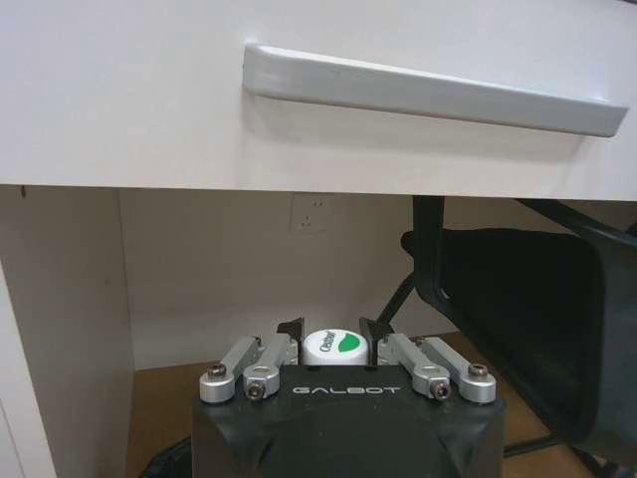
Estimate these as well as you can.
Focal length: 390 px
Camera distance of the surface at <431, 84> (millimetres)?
It's roughly 183mm from the lens.
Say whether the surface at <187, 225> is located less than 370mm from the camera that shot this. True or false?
False.
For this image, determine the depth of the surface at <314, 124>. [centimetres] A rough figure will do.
Close to 20cm.
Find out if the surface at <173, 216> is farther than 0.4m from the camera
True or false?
True.
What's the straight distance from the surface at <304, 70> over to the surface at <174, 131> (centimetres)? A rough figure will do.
Roughly 7cm in a straight line.
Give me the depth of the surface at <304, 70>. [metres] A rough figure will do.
About 0.16m from the camera.
